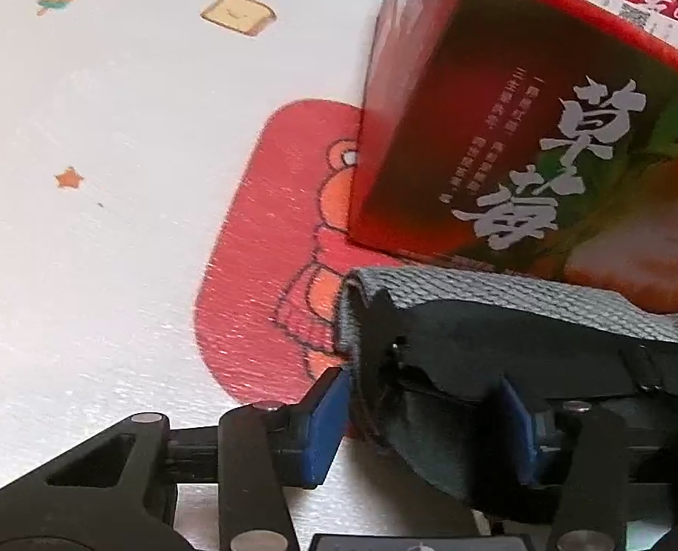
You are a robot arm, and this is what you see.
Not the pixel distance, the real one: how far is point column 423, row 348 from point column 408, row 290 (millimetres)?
30 mm

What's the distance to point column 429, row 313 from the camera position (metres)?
0.159 m

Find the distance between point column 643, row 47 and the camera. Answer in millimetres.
140 mm

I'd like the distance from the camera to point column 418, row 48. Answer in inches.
6.9 in

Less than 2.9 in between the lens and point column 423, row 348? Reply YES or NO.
NO

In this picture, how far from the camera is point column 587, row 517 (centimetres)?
6.1 cm

